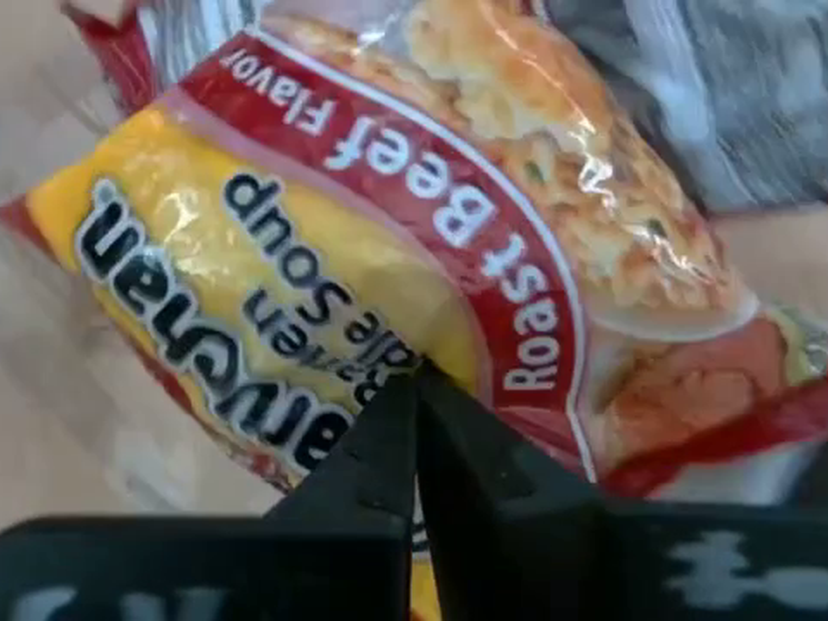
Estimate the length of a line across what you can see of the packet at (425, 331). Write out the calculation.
Physical size: about 9.7 cm
Edges: (267, 479), (637, 135)
Size in pixels = sqrt((637 - 267)^2 + (479 - 135)^2) = 505 px
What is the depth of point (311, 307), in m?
0.094
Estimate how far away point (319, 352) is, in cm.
9.7
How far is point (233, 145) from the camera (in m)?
0.095
